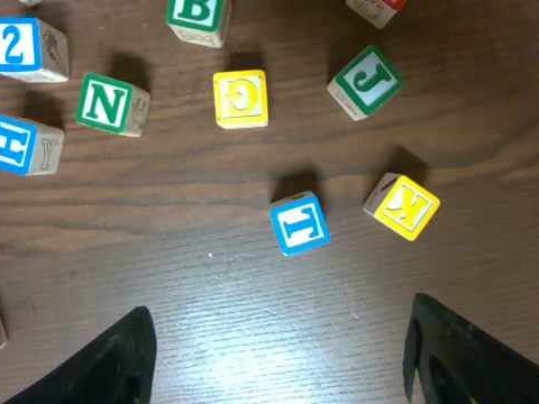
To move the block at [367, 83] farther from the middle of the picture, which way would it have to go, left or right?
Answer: right
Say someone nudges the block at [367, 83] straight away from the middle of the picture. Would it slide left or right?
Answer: right
